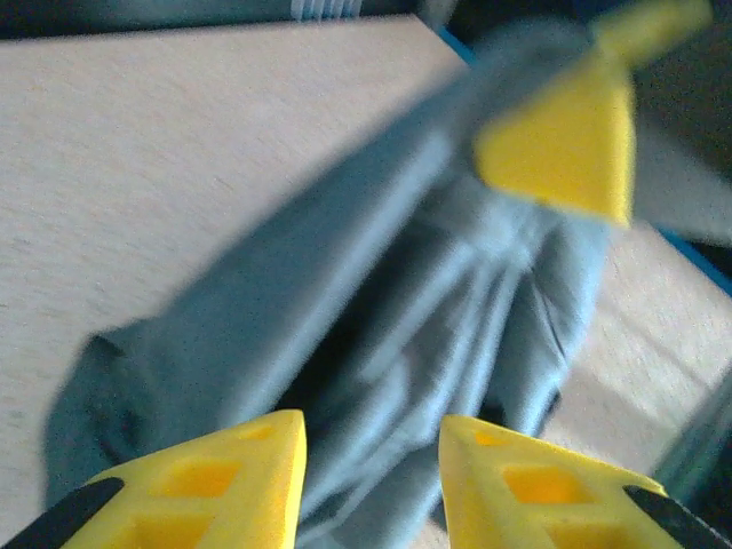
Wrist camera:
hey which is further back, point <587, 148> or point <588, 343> point <588, 343>
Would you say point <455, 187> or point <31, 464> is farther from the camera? point <31, 464>
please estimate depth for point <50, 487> 25.8 cm
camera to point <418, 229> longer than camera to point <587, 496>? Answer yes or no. yes
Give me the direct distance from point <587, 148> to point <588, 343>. 40.0 cm
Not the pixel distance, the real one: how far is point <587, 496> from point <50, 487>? 30.6 cm
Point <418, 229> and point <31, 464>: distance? 28.2 cm
